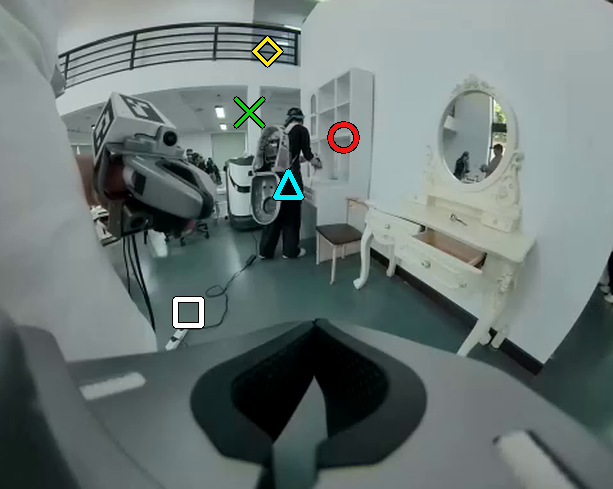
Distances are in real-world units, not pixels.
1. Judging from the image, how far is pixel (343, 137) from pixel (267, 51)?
2.83 m
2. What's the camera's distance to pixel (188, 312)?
1.41 m
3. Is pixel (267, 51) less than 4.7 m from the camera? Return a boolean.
true
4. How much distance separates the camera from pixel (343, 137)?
1.86 m
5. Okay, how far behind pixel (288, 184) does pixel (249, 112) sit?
1.19 m
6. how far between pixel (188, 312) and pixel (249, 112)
3.35 m
